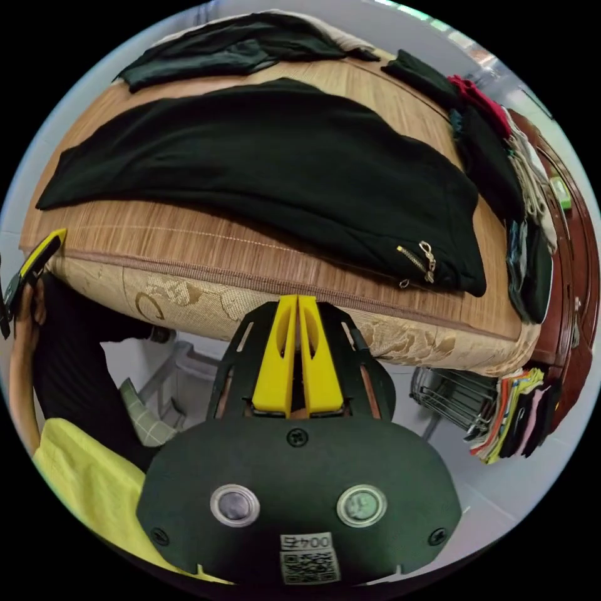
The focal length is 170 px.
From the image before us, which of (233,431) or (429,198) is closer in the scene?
(233,431)

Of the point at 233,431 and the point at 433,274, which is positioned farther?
the point at 433,274

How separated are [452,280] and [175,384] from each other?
3.466ft

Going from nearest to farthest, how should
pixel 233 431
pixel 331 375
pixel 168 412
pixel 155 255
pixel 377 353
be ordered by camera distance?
pixel 233 431 → pixel 331 375 → pixel 155 255 → pixel 377 353 → pixel 168 412

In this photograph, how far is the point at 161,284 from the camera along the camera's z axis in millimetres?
162

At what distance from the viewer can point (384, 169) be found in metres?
0.186

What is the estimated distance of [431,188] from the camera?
199mm

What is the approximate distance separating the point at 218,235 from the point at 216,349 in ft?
2.286

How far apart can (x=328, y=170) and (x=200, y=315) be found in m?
0.232

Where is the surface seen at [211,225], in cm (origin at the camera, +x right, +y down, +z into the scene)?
(-10.1, -8.7, 16.9)

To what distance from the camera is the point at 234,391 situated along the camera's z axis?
6.2 cm

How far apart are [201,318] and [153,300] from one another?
69 millimetres

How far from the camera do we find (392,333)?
0.214m

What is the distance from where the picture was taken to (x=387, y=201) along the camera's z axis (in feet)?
0.627

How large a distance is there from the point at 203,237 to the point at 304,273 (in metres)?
0.122

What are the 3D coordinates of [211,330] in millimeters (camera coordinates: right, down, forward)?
(-111, 33, 196)

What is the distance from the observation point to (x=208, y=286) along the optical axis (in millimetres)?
172

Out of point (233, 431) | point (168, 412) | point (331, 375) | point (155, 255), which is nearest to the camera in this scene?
point (233, 431)

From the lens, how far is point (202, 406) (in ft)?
2.263

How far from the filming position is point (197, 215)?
165mm

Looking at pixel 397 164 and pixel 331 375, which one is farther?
pixel 397 164

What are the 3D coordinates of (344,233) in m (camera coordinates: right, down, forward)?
(0.046, -0.076, 0.178)

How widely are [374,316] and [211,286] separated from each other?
194mm
